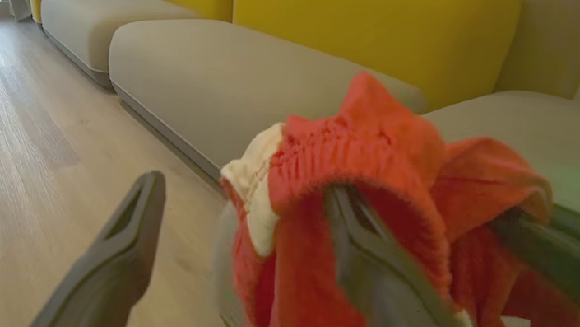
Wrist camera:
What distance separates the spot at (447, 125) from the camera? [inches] 33.4in
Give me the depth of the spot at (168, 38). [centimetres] 135.8cm
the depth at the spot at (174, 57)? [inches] 48.4in
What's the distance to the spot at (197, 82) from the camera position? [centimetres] 112.5cm
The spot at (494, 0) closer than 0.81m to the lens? no
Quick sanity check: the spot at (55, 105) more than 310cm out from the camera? no
